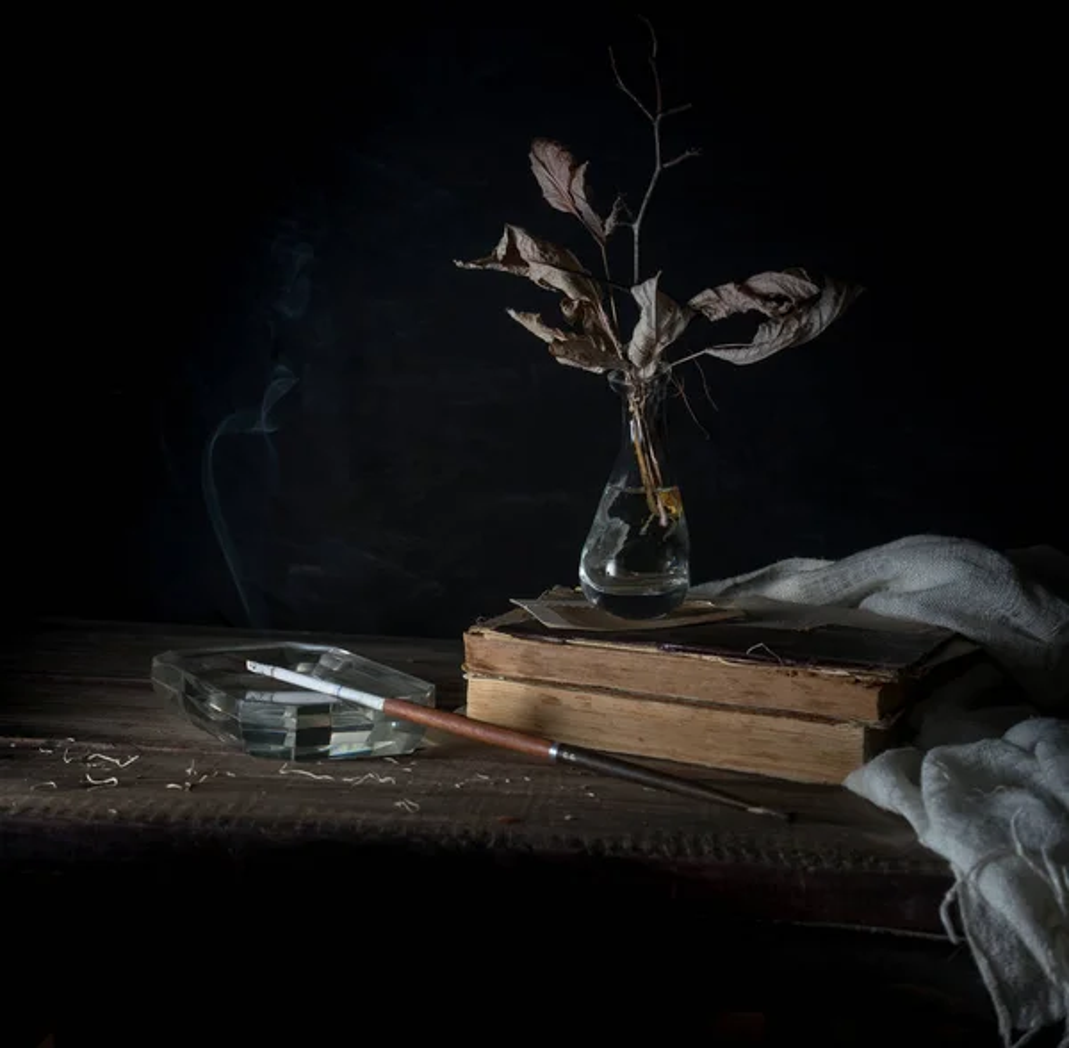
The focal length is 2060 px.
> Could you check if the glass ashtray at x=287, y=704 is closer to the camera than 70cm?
No
